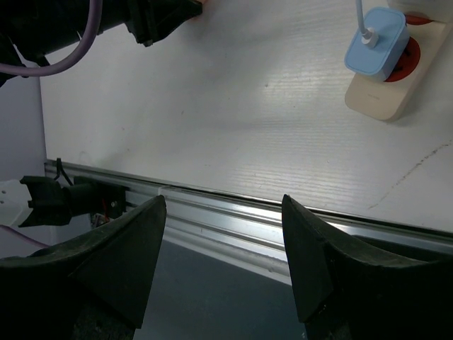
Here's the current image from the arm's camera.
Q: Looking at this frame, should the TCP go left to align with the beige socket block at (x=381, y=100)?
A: No.
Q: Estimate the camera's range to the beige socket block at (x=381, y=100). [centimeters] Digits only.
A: 23.3
